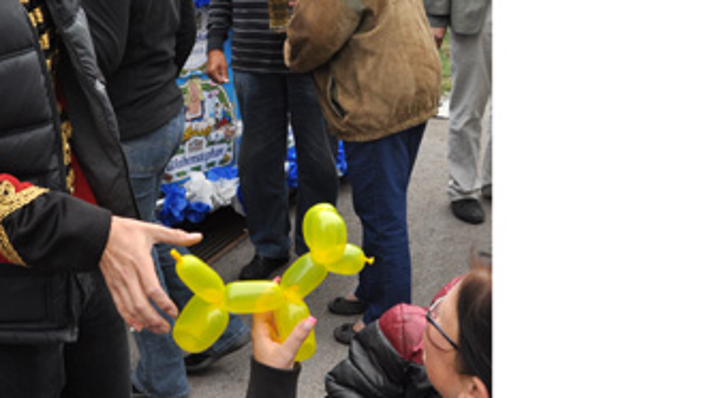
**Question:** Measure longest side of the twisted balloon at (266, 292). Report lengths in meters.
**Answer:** 0.31

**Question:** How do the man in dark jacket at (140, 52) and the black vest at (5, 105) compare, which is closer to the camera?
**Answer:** black vest

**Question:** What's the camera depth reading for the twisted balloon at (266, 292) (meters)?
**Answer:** 1.78

